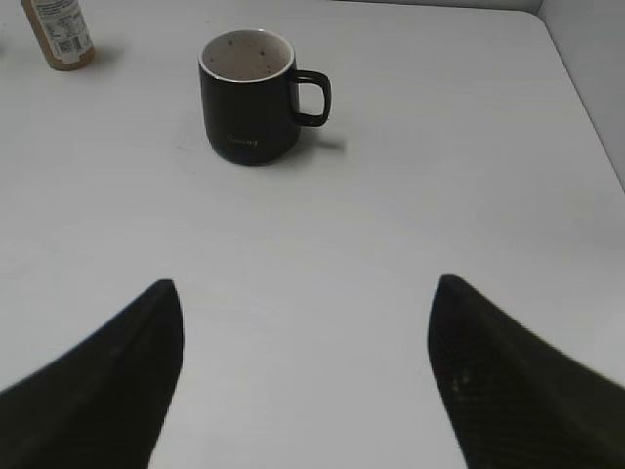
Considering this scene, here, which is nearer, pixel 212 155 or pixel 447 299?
pixel 447 299

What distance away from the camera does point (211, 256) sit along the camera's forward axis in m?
0.377

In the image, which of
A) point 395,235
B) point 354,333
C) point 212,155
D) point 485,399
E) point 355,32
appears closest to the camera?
point 485,399

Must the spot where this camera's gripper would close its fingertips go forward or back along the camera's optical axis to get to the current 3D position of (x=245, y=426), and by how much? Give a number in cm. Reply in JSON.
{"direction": "forward", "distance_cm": 17.9}

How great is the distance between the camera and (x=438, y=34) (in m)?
0.584

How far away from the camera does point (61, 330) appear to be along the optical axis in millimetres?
335

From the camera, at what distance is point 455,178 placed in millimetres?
435

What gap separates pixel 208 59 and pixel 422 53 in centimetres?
27.0

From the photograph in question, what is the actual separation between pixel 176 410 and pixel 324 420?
9.4 cm

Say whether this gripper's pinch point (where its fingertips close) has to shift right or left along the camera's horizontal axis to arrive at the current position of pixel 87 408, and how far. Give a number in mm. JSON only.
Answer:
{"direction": "left", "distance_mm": 33}

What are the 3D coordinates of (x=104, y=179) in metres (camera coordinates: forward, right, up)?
(0.424, -0.184, 0.033)

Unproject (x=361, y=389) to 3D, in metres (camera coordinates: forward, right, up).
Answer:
(0.316, 0.031, -0.113)

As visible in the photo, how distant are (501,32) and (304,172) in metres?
0.339

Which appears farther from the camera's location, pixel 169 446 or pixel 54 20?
pixel 54 20

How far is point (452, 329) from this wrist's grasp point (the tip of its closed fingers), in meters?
0.035

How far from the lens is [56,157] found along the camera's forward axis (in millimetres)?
439

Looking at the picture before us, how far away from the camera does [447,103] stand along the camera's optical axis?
502mm

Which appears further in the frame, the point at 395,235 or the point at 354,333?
the point at 395,235

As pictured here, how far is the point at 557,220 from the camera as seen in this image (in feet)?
1.336

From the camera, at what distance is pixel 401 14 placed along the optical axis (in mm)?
612

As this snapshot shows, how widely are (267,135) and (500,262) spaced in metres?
0.218

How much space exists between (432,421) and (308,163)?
23.9cm

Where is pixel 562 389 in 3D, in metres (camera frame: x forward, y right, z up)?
(0.072, 0.037, -0.026)

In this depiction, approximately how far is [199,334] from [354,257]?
0.130 meters

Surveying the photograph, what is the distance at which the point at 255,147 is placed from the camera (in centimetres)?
41.9

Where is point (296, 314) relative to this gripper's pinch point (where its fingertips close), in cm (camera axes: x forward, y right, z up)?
(22.7, -1.2, -4.5)

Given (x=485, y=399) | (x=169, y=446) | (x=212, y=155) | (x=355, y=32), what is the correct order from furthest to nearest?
(x=355, y=32) → (x=212, y=155) → (x=169, y=446) → (x=485, y=399)
